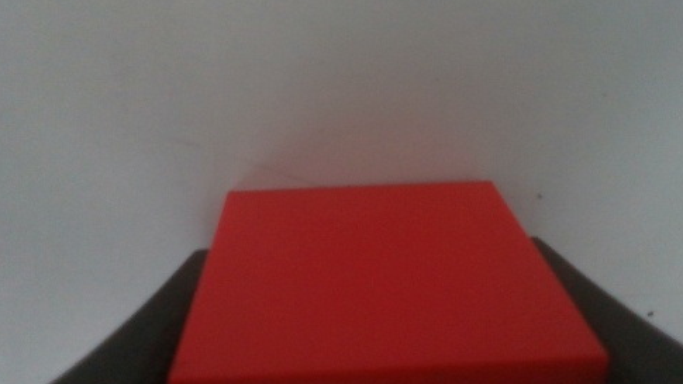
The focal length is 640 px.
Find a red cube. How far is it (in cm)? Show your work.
Pixel: (379, 286)
Opposite edges: (199, 285), (559, 285)
Apparent span = 559 - 199 = 360 px
Physical span: about 5.3 cm
Distance from the camera = focal length * physical span / apparent span = 640 * 5.3 / 360 = 9.4 cm
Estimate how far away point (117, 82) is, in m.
0.10
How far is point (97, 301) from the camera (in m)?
0.12
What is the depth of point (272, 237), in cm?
10.1
